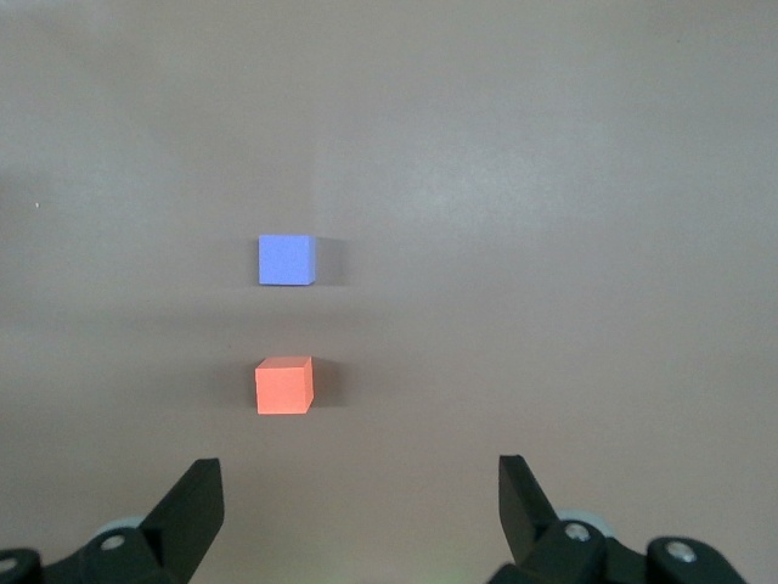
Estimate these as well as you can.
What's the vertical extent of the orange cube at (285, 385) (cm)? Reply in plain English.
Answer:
The orange cube at (285, 385) stands 6.2 centimetres high.
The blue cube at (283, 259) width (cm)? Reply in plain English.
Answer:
From the image, the width of the blue cube at (283, 259) is estimated at 6.7 centimetres.
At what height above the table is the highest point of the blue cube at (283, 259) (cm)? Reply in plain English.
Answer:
The top of the blue cube at (283, 259) is 6.4 centimetres above the table.
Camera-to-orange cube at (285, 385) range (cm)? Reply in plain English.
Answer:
The distance between the camera and the orange cube at (285, 385) comes out to 59.0 centimetres.
